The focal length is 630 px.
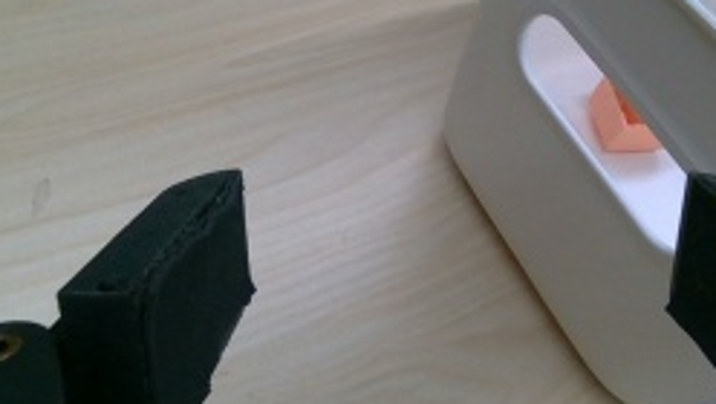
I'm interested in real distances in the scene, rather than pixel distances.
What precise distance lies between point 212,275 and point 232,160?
7.52 inches

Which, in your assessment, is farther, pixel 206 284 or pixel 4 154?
pixel 4 154

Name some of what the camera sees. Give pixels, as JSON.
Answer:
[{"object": "orange-red brick", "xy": [622, 119]}]

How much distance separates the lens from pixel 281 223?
26.2 centimetres

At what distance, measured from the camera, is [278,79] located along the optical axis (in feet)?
0.990

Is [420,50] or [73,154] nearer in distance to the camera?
[73,154]

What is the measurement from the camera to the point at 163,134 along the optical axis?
0.909ft

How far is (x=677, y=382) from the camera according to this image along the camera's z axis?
20.0 centimetres

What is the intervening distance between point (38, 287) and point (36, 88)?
0.314 feet

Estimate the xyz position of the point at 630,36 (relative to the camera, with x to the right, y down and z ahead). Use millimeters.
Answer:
(71, -43, 157)

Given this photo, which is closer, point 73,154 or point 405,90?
point 73,154

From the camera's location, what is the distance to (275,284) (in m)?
0.247

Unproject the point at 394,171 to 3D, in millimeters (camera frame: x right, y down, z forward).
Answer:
(17, -14, 282)

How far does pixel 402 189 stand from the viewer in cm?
27.8

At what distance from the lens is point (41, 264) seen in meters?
0.241

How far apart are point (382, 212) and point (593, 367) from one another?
105mm

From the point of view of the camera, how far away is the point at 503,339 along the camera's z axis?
247mm

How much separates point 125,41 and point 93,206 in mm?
90
